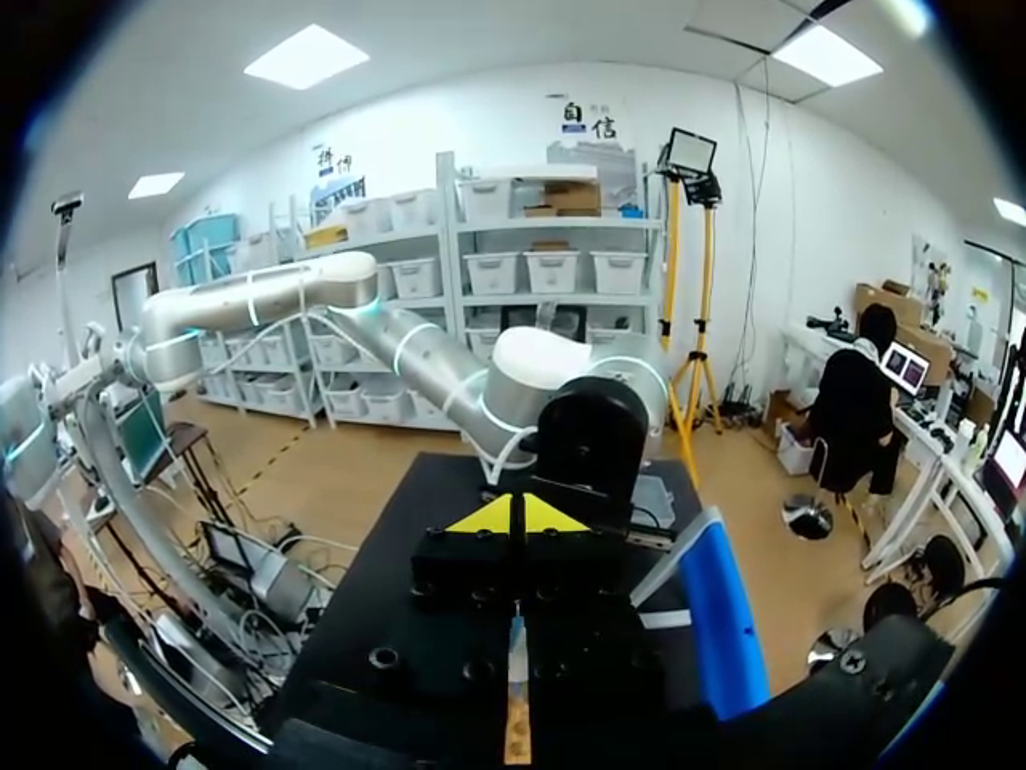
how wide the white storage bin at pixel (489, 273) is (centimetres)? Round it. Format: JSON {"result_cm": 25}
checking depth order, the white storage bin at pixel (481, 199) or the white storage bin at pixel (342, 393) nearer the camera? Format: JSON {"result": "white storage bin at pixel (481, 199)"}
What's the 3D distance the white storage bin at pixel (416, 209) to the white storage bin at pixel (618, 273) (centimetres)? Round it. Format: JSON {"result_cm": 119}
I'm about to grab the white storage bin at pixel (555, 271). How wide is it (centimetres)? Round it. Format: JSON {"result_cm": 25}
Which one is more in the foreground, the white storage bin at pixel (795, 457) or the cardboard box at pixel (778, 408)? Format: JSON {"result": "white storage bin"}
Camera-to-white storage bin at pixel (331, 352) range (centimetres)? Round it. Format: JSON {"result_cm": 210}
